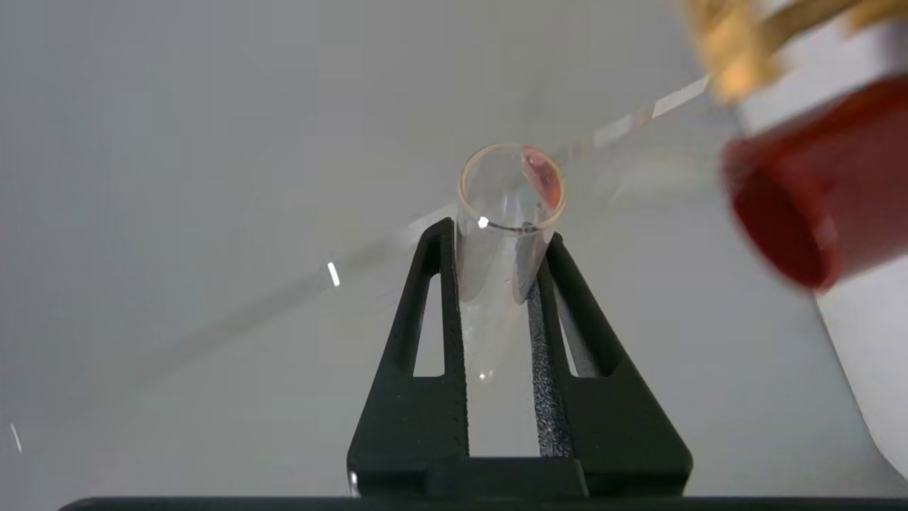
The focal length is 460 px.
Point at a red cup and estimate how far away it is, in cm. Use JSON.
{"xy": [818, 172], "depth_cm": 18.5}
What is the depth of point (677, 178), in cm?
40.5
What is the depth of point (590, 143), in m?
0.406
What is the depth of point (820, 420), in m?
0.446
